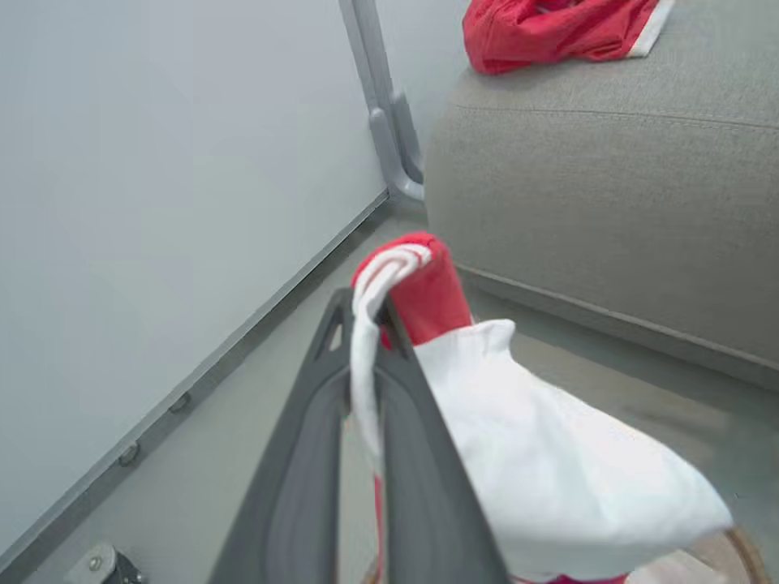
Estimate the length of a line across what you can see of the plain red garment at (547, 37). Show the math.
Physical size: about 16.0 cm
Opposite edges: (464, 37), (638, 37)
Size in pixels = 638 - 464 = 174 px
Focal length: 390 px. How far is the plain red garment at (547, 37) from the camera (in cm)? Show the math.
Distance = focal length * physical size / size in pixels = 390 * 16.0 / 174 = 35.9 cm
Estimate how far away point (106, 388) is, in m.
0.513
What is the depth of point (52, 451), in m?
0.485
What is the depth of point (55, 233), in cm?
42.2
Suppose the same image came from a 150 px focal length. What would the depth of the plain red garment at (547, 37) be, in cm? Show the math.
Distance = focal length * physical size / size in pixels = 150 * 16.0 / 174 = 13.8 cm
